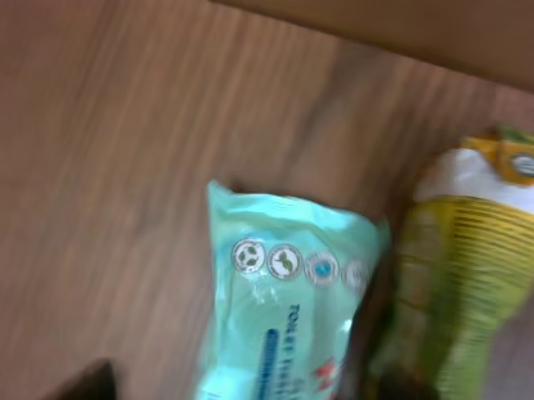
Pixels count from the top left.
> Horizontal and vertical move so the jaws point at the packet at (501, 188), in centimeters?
Right 7.8 cm, up 3.0 cm
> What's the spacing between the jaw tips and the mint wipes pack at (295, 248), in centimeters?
Approx. 8.7 cm
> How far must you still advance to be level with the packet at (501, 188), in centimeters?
Approx. 4.9 cm
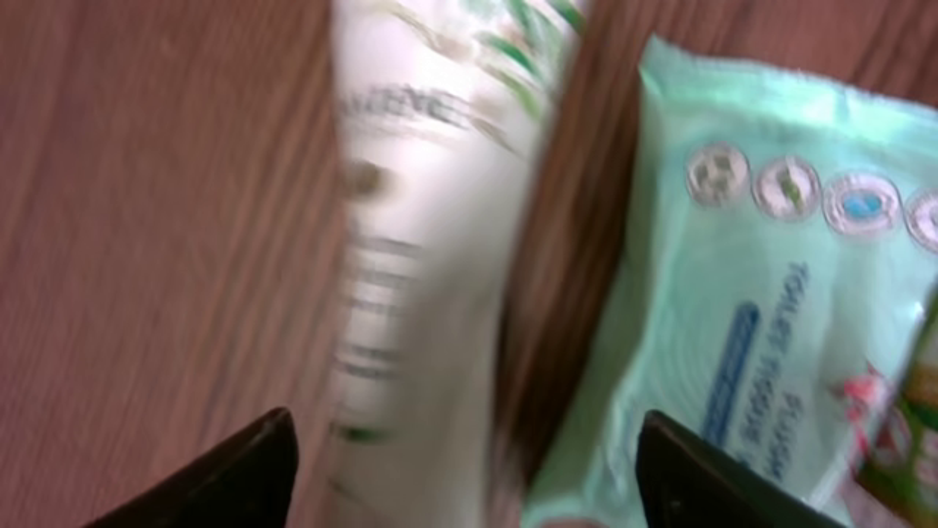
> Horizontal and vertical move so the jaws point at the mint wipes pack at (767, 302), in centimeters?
Right 6.9 cm, up 1.8 cm
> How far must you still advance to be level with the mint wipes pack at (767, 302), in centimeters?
Approx. 2.2 cm
